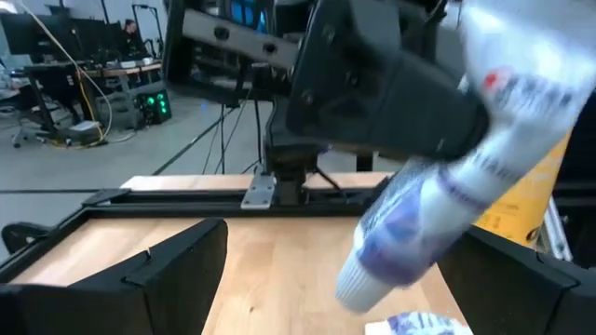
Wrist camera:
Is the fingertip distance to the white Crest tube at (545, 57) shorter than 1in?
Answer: No
